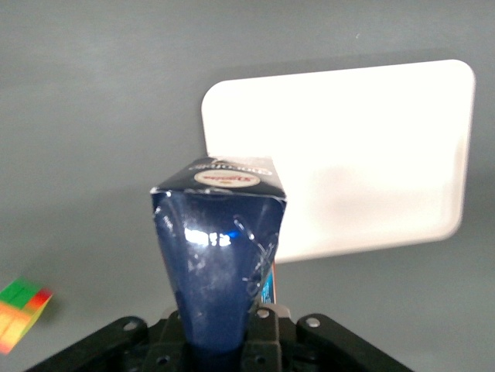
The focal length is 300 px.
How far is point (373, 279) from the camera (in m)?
0.377
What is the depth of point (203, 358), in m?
0.092
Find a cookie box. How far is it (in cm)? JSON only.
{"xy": [221, 256], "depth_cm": 8.4}
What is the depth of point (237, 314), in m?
0.089
